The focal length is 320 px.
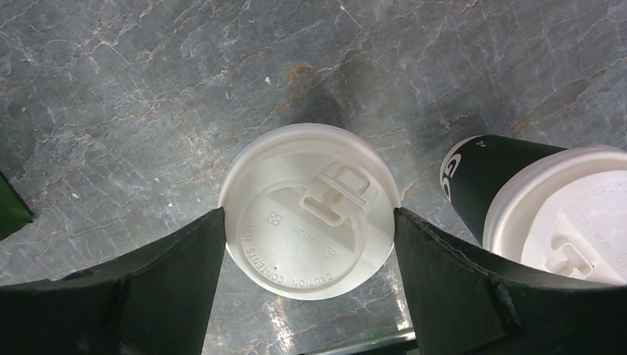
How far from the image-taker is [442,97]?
24.5 centimetres

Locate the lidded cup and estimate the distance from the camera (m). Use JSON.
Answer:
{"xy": [296, 230], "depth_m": 0.150}

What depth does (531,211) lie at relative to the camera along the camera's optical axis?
0.496ft

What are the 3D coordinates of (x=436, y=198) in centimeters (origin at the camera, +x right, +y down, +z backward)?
(10.7, 1.7, -27.3)

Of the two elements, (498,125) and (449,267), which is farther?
(498,125)

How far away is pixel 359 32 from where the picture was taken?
0.750 ft

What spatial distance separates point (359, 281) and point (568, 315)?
0.116m

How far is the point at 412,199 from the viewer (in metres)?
0.273

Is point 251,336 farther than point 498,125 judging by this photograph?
Yes

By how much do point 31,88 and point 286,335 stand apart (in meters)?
0.304

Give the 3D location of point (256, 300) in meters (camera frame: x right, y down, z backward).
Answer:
(-0.054, 0.117, -0.306)

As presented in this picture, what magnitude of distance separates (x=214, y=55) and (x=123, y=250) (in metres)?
0.191

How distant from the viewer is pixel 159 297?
0.082m

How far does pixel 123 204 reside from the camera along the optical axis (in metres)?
0.271

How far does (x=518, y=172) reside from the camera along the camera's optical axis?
0.165 meters

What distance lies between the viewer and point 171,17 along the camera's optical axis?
22.4 centimetres

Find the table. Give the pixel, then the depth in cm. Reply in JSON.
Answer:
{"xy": [148, 89], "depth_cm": 24.0}

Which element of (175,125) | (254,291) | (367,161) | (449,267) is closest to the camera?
(449,267)

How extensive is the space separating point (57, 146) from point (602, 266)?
14.46 inches
